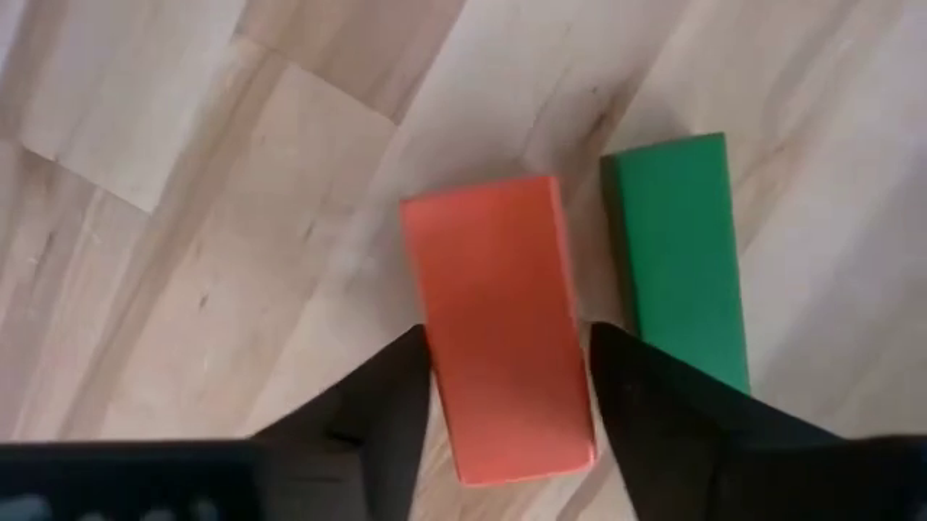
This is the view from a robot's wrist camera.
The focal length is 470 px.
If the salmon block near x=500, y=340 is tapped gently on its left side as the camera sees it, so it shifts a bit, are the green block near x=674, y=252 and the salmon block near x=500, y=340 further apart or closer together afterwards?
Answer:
closer together
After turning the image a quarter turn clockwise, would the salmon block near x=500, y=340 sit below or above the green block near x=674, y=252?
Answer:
above
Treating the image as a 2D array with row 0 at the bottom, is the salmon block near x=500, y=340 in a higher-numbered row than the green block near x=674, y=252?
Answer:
no
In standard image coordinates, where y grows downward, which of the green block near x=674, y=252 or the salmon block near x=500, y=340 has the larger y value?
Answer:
the salmon block
